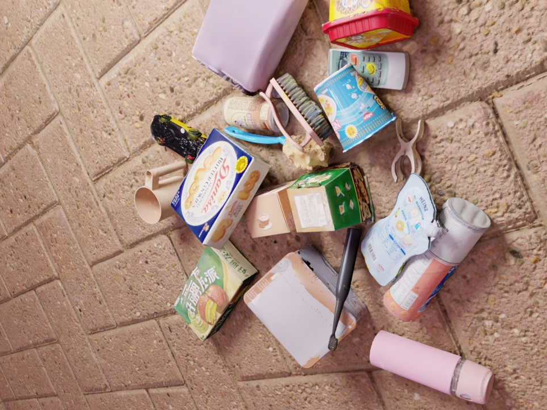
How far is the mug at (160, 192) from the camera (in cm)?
113.5
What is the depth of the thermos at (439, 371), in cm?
90.0
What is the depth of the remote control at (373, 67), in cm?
82.3
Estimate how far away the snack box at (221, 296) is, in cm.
117.2
